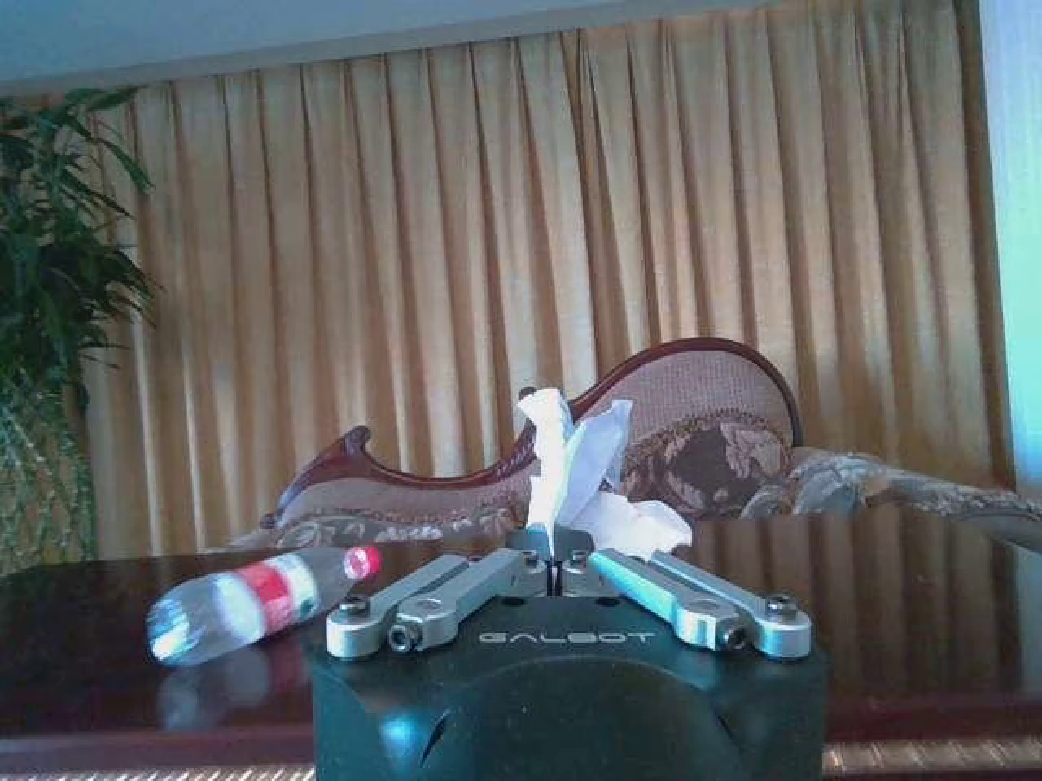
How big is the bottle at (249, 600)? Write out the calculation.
True size ≈ 22.2 cm
Edge pixels: (146, 641), (378, 550)
Apparent size = √((378 - 146)² + (641 - 550)²) = 249 px
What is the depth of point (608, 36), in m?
2.504
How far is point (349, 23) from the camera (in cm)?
222.9
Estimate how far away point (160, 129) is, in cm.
260.2
